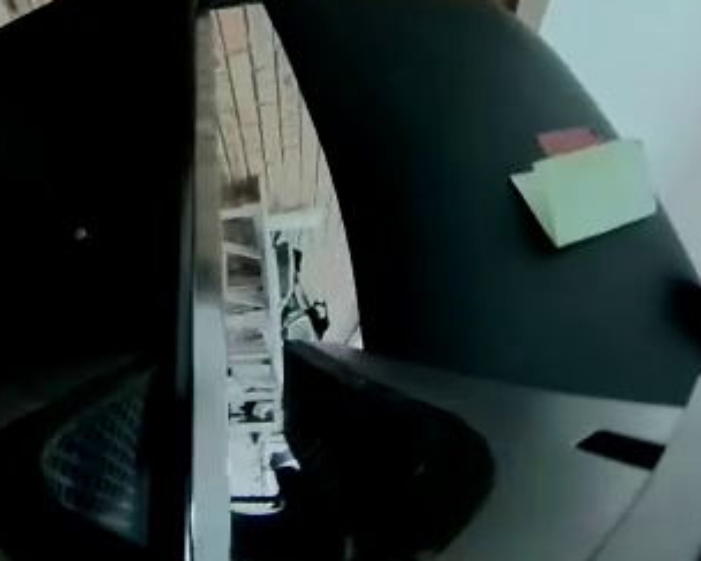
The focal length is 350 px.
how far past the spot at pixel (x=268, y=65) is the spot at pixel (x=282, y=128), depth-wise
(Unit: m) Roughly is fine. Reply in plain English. It's 0.20m farther away.
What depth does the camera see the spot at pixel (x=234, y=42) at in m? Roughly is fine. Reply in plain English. Maybe 0.61m.
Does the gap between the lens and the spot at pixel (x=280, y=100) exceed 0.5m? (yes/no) Yes.
